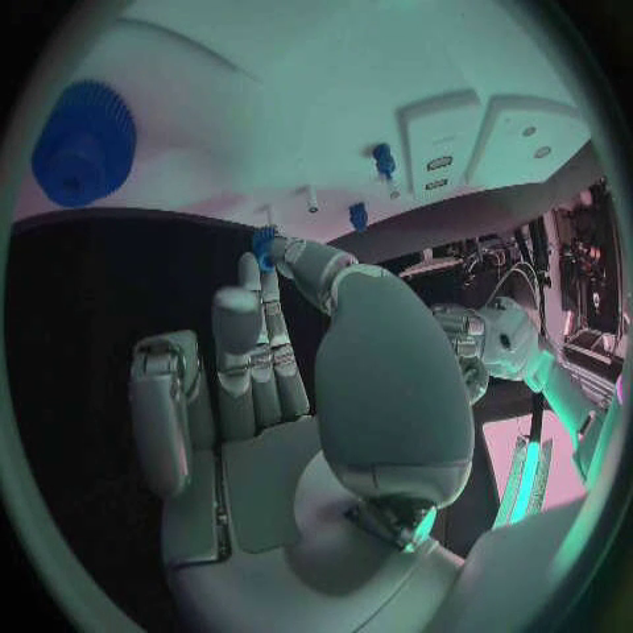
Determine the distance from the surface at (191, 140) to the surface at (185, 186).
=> About 39 mm
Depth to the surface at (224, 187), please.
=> About 114 mm
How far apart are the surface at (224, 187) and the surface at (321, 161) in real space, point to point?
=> About 75 mm
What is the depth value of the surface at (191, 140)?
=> About 65 mm
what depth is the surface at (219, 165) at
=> About 91 mm
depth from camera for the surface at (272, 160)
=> About 102 mm
